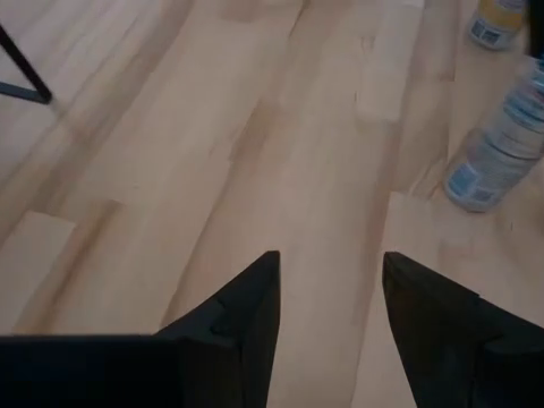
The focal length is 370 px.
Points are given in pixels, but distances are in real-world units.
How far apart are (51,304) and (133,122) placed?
0.165 m

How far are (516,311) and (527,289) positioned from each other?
0.022 meters

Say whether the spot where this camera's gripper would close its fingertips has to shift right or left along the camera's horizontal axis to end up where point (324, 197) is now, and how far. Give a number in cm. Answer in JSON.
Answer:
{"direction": "right", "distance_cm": 2.5}

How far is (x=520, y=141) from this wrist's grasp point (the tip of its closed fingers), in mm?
185

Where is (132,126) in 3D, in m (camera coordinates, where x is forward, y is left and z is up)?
(0.344, 0.125, 0.070)

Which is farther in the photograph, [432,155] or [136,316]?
[432,155]

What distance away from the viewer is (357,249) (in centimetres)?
28.8

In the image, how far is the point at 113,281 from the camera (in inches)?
10.95

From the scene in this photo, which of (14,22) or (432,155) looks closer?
(432,155)

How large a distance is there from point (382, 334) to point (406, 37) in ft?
1.075

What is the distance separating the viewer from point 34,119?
1.138 ft

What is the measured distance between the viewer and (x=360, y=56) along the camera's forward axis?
1.279 feet

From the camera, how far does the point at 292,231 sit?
11.64 inches

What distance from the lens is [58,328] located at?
263 mm

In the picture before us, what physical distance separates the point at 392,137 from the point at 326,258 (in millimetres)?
139

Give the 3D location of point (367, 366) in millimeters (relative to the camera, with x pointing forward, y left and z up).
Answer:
(248, -67, -113)

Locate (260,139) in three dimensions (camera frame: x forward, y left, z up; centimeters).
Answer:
(33.7, 1.0, 5.8)

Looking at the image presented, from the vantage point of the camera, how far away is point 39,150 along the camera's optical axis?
1.089 ft

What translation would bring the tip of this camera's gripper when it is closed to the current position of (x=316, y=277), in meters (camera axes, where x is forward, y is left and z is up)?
(0.170, -0.014, -0.036)

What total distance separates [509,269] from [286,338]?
0.188m

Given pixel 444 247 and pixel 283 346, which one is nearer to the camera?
pixel 283 346

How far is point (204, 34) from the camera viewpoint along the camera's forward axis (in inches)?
15.83

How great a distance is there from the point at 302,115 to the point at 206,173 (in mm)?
108

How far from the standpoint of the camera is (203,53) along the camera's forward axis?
38.8cm

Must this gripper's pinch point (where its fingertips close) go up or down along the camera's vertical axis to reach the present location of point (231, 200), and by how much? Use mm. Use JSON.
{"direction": "up", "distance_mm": 23}

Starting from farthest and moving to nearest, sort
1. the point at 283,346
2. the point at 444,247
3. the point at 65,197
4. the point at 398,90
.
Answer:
1. the point at 398,90
2. the point at 65,197
3. the point at 444,247
4. the point at 283,346

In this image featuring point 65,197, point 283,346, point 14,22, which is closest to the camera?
point 283,346
